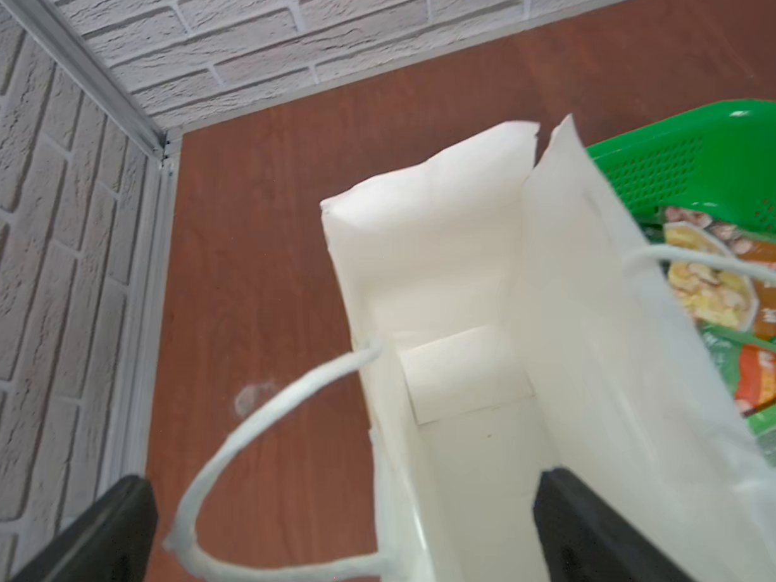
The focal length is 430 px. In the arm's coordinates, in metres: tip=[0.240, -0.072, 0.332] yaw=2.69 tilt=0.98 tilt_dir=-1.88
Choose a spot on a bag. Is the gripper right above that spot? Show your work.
Bag: pixel (492, 381)
Where the gripper would land: (426, 487)
Offset right in the image: about 0.066 m
Offset up in the image: about 0.077 m
Image right, in the arm's axes = (cos(yaw), sin(yaw)) = (cos(2.69), sin(2.69)) = (-0.900, 0.436)
Image up, in the arm's axes = (-sin(yaw), cos(yaw)) = (-0.436, -0.900)
Move = offset right * image right + offset up * image up = 0.066 * (-0.900, 0.436) + 0.077 * (-0.436, -0.900) = (-0.093, -0.041) m
New position = tip + move = (0.240, -0.072) + (-0.093, -0.041) = (0.147, -0.113) m
Distance to move = sqrt((-0.093)^2 + (-0.041)^2) = 0.102 m
Lined up (within 0.02 m)? 0.102 >= 0.02, so no
